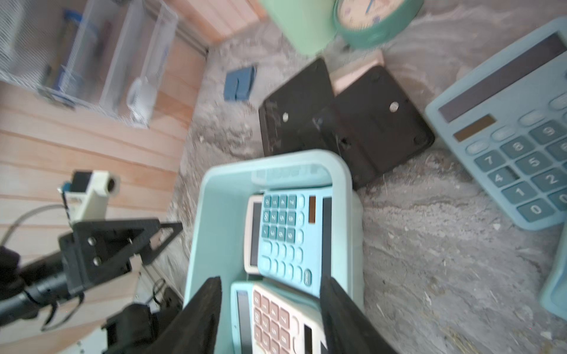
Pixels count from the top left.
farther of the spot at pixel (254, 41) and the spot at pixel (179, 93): the spot at pixel (179, 93)
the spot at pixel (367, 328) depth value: 6.3 cm
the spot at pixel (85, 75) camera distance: 49.1 cm
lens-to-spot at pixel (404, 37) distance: 29.3 cm
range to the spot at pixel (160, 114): 67.5 cm
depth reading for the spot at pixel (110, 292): 64.5 cm
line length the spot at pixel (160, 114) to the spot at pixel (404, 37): 69.2 cm
